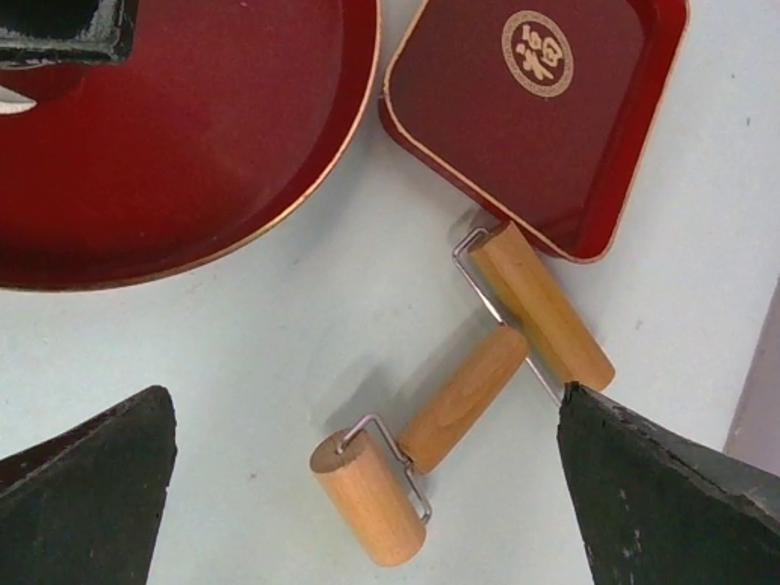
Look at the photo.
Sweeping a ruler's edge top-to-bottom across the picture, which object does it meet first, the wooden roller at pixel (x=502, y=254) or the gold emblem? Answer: The gold emblem.
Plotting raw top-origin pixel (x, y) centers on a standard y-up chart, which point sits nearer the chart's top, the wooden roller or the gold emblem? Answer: The wooden roller.
